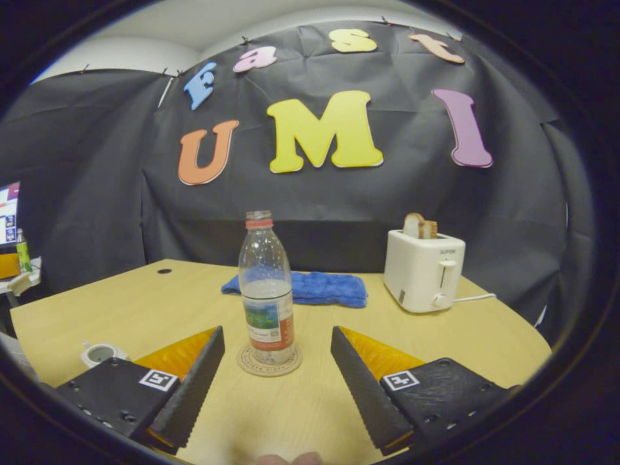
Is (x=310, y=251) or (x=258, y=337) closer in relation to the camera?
(x=258, y=337)

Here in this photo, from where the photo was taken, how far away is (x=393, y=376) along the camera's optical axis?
6.8cm

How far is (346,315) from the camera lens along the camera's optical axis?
38.4 centimetres

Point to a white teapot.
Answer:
(100, 354)

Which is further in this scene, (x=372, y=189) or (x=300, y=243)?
(x=300, y=243)

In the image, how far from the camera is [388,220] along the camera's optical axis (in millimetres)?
551

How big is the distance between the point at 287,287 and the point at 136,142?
126.5cm

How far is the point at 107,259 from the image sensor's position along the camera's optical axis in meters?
0.660

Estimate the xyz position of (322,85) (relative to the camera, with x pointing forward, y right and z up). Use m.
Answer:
(0.565, 0.071, 0.583)

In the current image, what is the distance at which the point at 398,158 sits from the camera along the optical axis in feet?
1.688

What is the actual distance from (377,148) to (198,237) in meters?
0.718

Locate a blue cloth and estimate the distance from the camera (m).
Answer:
[317, 287], 0.494 m

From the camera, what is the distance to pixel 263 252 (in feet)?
0.710

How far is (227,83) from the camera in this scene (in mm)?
696

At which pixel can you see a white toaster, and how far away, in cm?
(425, 270), 33.7 cm

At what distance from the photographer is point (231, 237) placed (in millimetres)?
695

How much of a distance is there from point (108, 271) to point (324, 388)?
1106mm

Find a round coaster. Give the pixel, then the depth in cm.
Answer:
(270, 370), 21.8 cm

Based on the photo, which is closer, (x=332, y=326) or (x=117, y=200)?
(x=332, y=326)

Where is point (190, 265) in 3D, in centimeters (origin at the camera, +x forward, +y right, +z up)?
(68.1, -43.7, -13.9)

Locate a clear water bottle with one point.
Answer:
(266,286)

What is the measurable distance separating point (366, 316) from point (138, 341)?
423 millimetres
